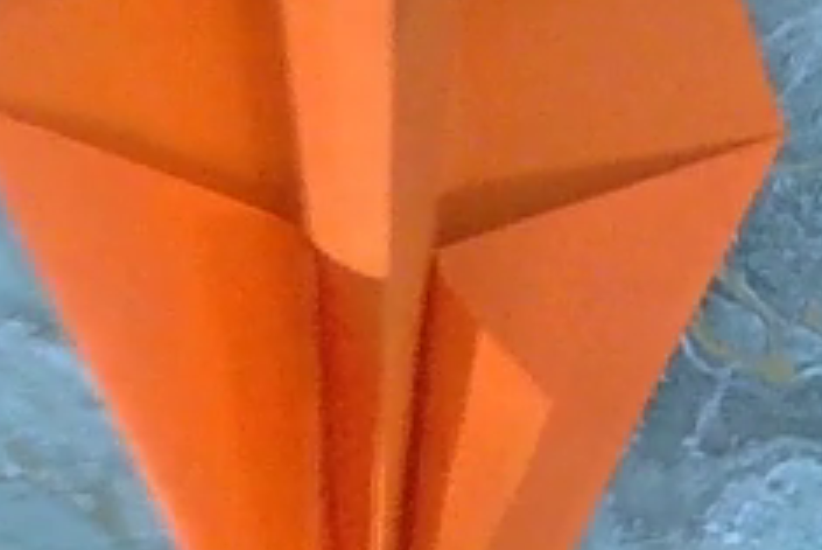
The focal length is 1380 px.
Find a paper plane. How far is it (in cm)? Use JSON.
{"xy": [372, 117], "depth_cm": 17.8}
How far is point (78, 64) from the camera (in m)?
0.19
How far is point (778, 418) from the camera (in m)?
0.22
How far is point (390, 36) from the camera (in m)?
0.17
